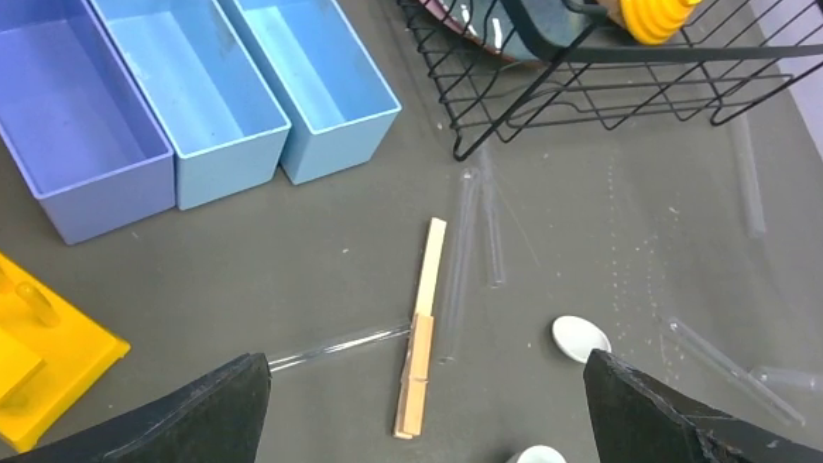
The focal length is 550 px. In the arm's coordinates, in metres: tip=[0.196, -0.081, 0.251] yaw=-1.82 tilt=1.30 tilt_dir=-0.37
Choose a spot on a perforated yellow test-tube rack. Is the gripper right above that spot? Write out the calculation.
Perforated yellow test-tube rack: pixel (33, 353)
Where the gripper would land: (284, 458)
Offset right in the picture ≈ -0.128 m
Offset up in the picture ≈ 0.029 m
Picture right, in the arm's axes = (cos(yaw), sin(yaw)) = (cos(-1.82), sin(-1.82)) = (-0.247, -0.969)
Picture up, in the arm's axes = (-sin(yaw), cos(yaw)) = (0.969, -0.247)
Move = offset right × picture right + offset up × picture up = -0.128 × (-0.247, -0.969) + 0.029 × (0.969, -0.247) = (0.060, 0.117) m
Goal = tip + move = (0.196, -0.081) + (0.060, 0.117) = (0.256, 0.036) m
Distance to move = √(0.060² + 0.117²) = 0.131 m
Lined up (within 0.02 m)? 0.131 ≥ 0.02, so no
